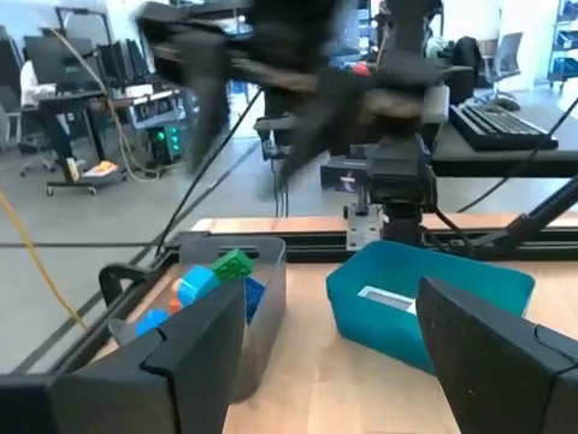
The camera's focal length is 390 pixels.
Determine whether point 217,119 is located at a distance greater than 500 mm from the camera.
no

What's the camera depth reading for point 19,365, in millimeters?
about 1706 mm

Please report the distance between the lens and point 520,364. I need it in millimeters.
about 64 mm

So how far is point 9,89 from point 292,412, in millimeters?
about 6013 mm

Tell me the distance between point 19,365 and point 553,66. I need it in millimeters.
about 5842 mm

